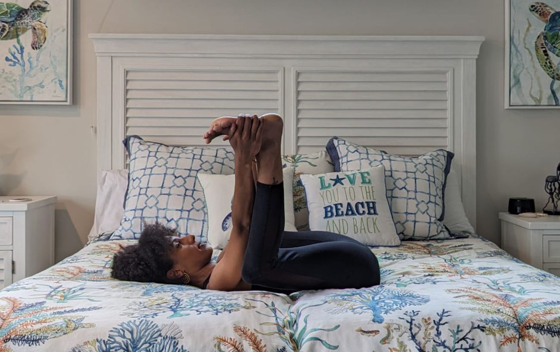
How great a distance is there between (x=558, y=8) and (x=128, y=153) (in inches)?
99.6

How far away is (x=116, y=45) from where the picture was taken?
2711 millimetres

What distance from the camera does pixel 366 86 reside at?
9.12ft

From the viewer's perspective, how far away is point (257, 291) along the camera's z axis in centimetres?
141

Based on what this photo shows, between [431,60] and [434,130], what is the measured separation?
0.39 m

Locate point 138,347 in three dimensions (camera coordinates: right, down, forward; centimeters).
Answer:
(-31, 38, 110)

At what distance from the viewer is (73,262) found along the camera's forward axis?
5.87 ft

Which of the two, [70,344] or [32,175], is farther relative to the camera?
[32,175]

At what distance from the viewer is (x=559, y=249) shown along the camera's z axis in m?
2.35

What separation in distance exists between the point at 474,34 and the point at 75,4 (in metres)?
2.25

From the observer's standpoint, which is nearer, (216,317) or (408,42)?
(216,317)

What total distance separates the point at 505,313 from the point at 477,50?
194 centimetres

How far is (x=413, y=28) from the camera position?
2816 mm

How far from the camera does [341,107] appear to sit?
279 cm

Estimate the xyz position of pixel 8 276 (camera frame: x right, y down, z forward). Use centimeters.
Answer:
(-128, 47, 234)

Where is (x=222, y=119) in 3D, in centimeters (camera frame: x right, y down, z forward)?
(-16, -16, 137)

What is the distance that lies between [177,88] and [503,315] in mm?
2089

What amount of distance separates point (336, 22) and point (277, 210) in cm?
176

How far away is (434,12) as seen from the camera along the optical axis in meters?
2.82

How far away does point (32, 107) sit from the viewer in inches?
109

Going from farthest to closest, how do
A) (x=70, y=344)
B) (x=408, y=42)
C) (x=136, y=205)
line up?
(x=408, y=42) → (x=136, y=205) → (x=70, y=344)

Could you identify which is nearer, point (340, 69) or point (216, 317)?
point (216, 317)

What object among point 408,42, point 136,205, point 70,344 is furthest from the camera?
point 408,42
